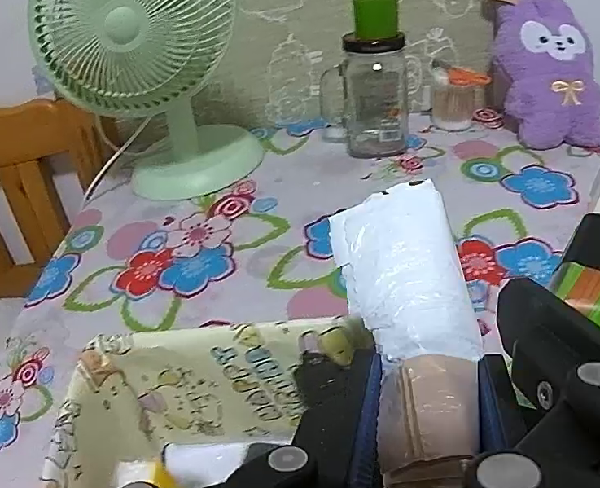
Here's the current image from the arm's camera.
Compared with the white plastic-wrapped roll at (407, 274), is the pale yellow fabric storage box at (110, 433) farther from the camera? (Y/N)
Y
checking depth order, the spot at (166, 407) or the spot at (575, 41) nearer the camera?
the spot at (166, 407)
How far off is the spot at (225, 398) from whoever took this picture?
25.4 cm
